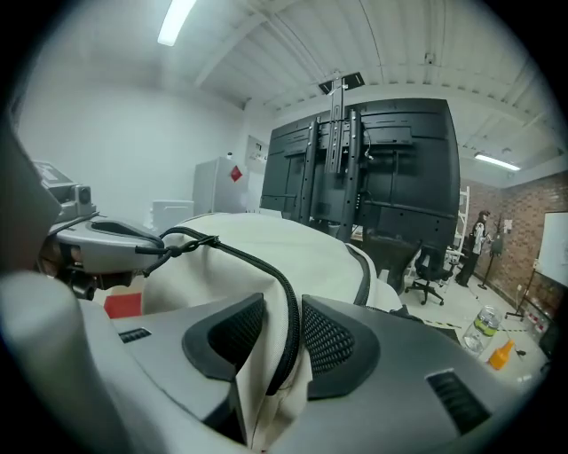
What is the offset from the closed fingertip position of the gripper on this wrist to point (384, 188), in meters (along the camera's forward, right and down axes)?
(0.392, 0.452, -0.228)

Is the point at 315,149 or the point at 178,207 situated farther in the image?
the point at 178,207

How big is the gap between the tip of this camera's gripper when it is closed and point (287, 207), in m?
0.780

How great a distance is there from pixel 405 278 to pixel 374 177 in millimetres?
1068

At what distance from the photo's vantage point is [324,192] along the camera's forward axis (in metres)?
0.677

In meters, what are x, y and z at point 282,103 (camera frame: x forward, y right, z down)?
(1.922, -0.028, -2.281)

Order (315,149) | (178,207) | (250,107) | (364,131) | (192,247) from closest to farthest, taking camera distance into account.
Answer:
(192,247) → (364,131) → (315,149) → (178,207) → (250,107)

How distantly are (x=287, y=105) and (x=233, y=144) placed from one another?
1.289 meters

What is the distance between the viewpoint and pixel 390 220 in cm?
47.2

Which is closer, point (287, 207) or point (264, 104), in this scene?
point (287, 207)

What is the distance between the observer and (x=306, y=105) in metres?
1.807

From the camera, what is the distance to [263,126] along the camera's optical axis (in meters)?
2.059

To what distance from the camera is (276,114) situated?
217.1cm

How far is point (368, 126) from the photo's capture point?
0.449m

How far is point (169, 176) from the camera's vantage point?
1.361 m

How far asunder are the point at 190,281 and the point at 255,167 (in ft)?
7.554

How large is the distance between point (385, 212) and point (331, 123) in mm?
503

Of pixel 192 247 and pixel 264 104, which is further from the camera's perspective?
pixel 264 104

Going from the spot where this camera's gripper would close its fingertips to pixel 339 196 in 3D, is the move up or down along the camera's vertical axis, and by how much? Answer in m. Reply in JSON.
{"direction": "up", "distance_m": 0.207}

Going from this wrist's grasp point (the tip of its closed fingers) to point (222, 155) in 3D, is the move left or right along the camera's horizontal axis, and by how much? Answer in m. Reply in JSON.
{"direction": "left", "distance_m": 0.942}

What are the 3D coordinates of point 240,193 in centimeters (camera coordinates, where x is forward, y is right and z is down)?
(163.5, -56.4, -43.7)

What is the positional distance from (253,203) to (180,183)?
3.770ft

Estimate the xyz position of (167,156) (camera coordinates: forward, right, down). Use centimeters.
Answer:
(127.8, -151.1, -92.4)

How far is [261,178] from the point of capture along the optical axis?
2252mm

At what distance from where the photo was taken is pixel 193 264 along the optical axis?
13.8cm

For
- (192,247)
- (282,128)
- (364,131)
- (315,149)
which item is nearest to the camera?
(192,247)

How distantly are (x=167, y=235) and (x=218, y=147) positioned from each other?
7.114 ft
